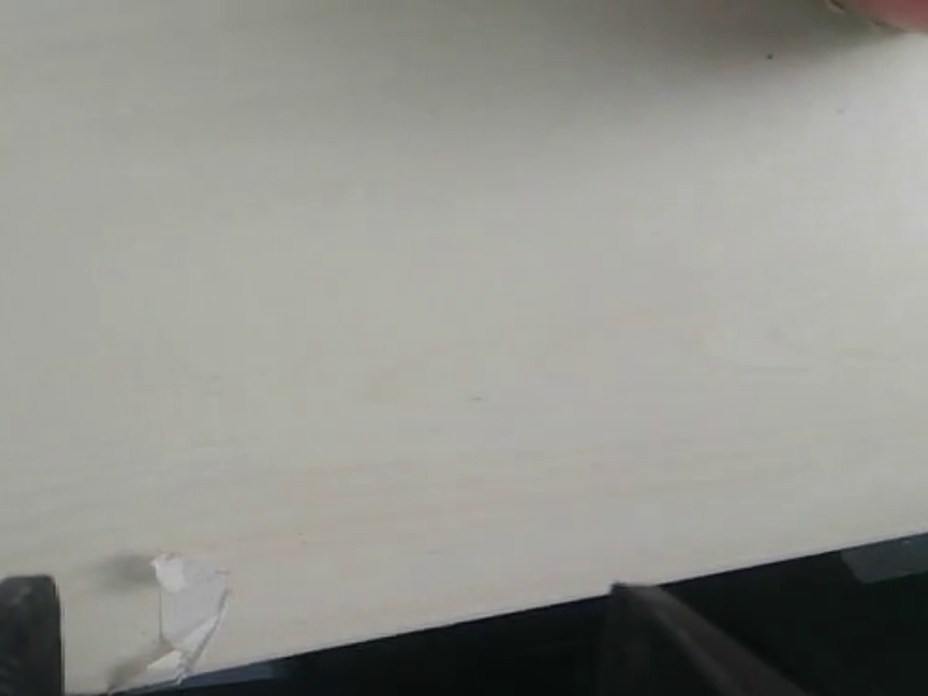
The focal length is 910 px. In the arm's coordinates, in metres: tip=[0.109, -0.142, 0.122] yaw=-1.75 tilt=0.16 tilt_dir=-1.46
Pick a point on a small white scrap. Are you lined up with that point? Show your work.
Small white scrap: at (180, 621)
Going straight down, the gripper lands at: (267, 370)
Error right in the picture ≈ -0.027 m
Error up in the picture ≈ -0.072 m
Picture right, in the arm's axes = (cos(yaw), sin(yaw)) = (cos(-1.75), sin(-1.75)) = (-0.178, -0.984)
Picture up, in the arm's axes = (-sin(yaw), cos(yaw)) = (0.984, -0.178)
Move = error right * picture right + error up * picture up = -0.027 * (-0.178, -0.984) + (-0.072) * (0.984, -0.178) = (-0.066, 0.039) m
Target = tip + move = (0.109, -0.142) + (-0.066, 0.039) = (0.043, -0.103) m
Distance to move = sqrt((-0.066)^2 + 0.039^2) = 0.077 m
Lined up (within 0.02 m)? 0.077 >= 0.02, so no
